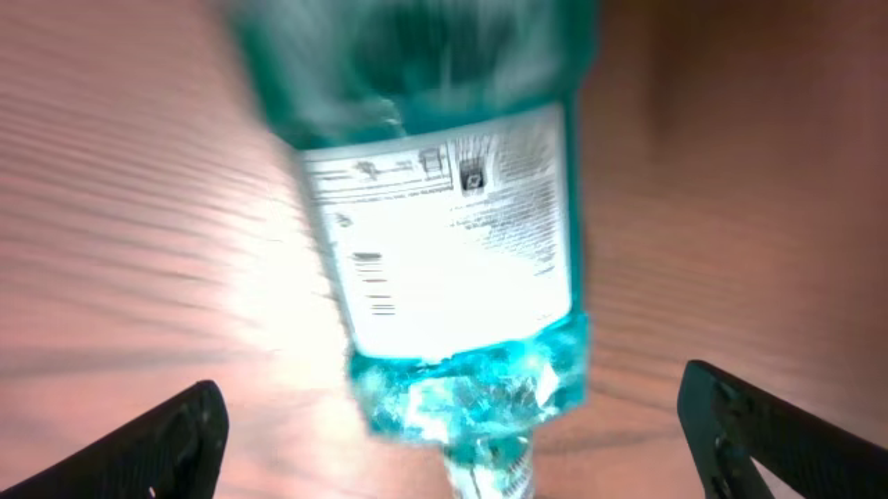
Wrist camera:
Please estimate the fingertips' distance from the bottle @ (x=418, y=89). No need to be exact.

3 inches.

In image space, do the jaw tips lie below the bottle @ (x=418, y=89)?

Yes.

